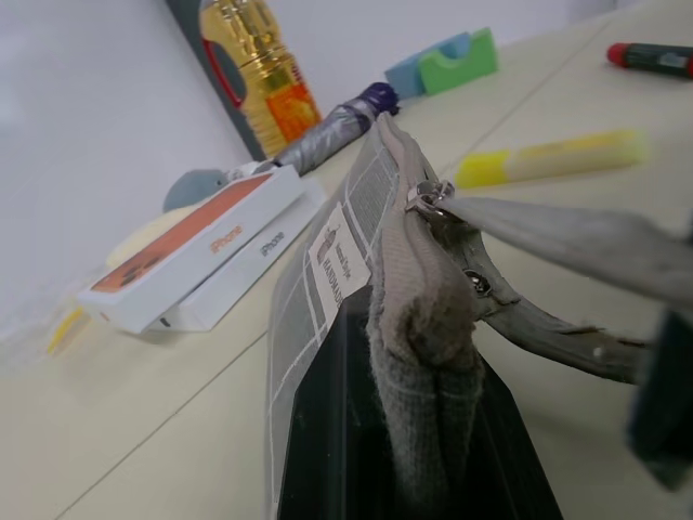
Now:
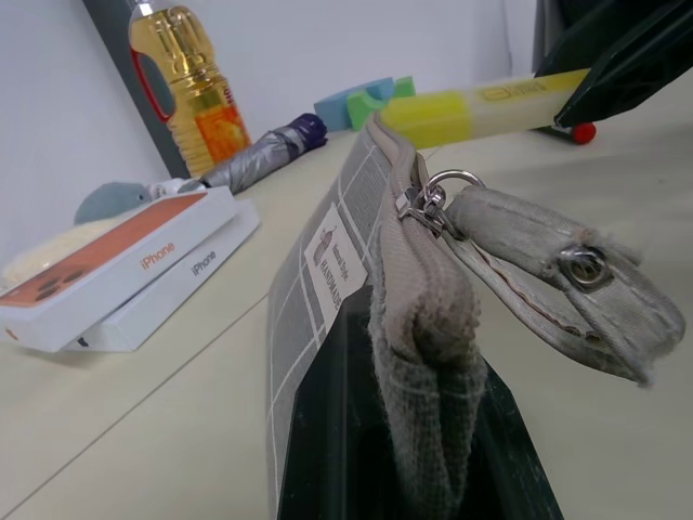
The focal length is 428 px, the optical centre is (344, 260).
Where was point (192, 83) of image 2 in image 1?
[260, 65]
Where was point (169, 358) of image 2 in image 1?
[237, 338]
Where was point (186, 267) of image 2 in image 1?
[255, 248]
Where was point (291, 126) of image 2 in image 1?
[361, 97]
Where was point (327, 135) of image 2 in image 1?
[399, 103]
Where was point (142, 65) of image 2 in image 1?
[214, 53]
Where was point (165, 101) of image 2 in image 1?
[236, 86]
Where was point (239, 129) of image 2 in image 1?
[309, 106]
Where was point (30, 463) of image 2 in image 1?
[120, 433]
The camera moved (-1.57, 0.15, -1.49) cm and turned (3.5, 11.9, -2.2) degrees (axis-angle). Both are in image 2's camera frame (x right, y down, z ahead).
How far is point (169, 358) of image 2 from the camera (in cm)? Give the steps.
Match in image 1: (237, 338)
Lens distortion: small
With the camera's turn undone = (237, 338) rotated by (-3.5, -11.9, 2.2) degrees = (130, 366)
Shift in x = 130 - 169 = -39 px
Pixels from centre = 130 - 344 = -214 px
Depth = (focal length × move right - pixels from centre × move ahead) / shift = (428 × (-1.57) - (-214) × (-1.49)) / (-39) = (-671.96 - 318.86) / (-39) = -990.82 / (-39) = 25.4 cm
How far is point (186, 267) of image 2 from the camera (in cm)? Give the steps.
Match in image 1: (255, 248)
Lens distortion: small
With the camera's turn undone = (255, 248) rotated by (-3.5, -11.9, 2.2) degrees = (157, 269)
Shift in x = 157 - 186 = -29 px
Pixels from centre = 157 - 344 = -187 px
Depth = (focal length × move right - pixels from centre × move ahead) / shift = (428 × (-1.57) - (-187) × (-1.49)) / (-29) = (-671.96 - 278.63) / (-29) = -950.59 / (-29) = 32.8 cm
